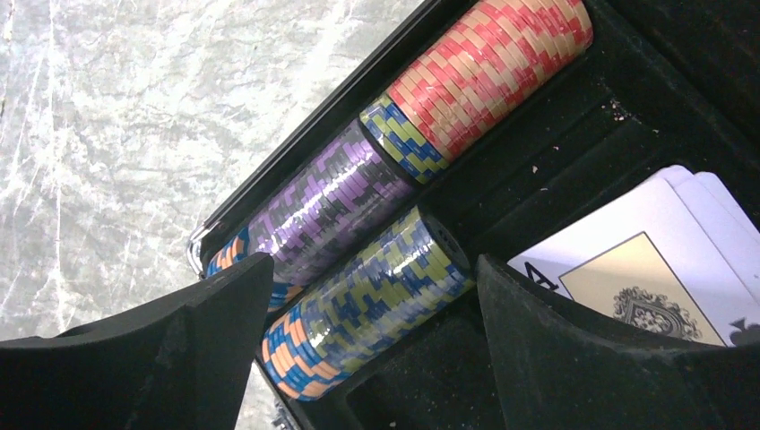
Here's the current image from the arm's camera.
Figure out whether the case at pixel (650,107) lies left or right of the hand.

Right

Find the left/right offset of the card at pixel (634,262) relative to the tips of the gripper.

Right by 0.095 metres

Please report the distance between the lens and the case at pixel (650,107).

0.139 metres

